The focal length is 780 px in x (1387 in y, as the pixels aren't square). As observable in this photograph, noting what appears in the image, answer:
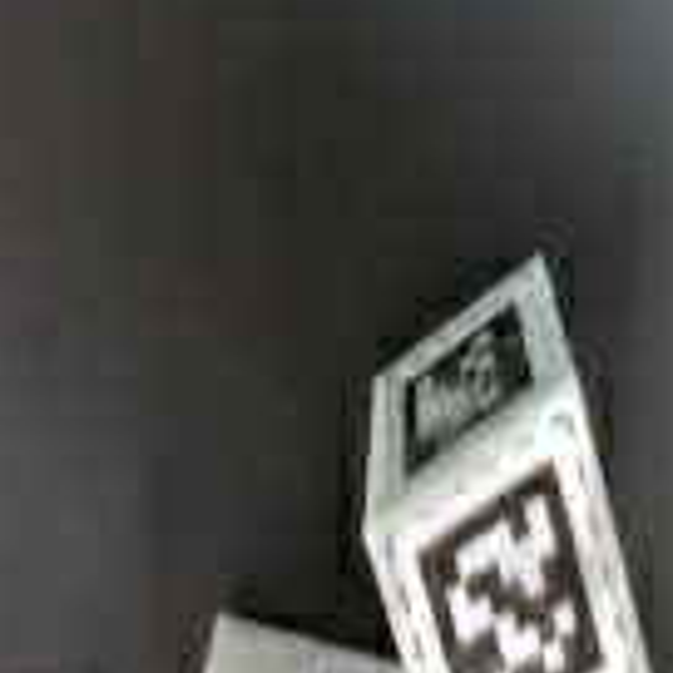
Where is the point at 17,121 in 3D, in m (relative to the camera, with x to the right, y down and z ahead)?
(-0.051, -0.019, 0.129)

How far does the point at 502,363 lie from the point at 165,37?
5.9cm

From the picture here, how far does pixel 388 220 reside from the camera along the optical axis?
0.415 feet

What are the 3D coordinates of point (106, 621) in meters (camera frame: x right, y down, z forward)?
(-0.042, 0.029, 0.146)

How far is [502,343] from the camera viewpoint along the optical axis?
116 millimetres

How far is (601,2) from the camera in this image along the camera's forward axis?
11.7 centimetres

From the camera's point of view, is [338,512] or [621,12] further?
[338,512]

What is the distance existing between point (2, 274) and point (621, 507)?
107 mm

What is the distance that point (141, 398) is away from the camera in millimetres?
136

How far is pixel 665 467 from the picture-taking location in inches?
5.16

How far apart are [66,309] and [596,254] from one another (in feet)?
0.289

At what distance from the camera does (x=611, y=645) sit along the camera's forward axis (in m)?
0.104

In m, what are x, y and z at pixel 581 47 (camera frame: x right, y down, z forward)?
(0.038, -0.025, 0.119)

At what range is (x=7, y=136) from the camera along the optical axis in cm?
12.9

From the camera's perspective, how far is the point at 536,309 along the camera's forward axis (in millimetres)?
116

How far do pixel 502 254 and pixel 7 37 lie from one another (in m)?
0.081

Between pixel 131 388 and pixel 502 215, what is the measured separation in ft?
0.213

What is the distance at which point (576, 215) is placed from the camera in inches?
4.88

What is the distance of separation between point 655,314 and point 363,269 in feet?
0.158
